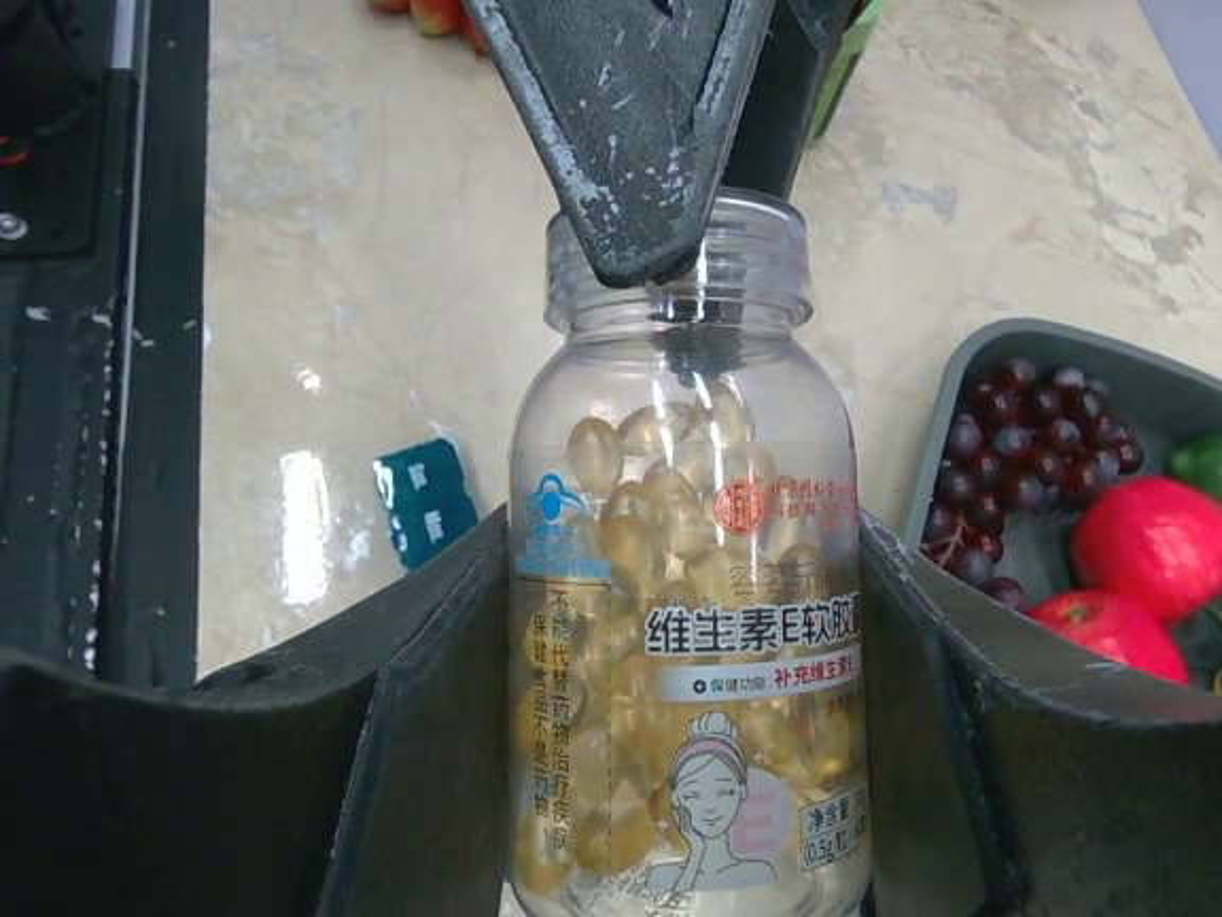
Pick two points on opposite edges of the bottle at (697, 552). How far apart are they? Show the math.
True size ≈ 4.5 cm
Edge pixels: (512, 552), (856, 552)
Size in pixels = 856 - 512 = 344 px
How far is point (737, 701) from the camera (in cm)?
9.6
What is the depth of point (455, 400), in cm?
44.7
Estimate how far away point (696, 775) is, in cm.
9.5
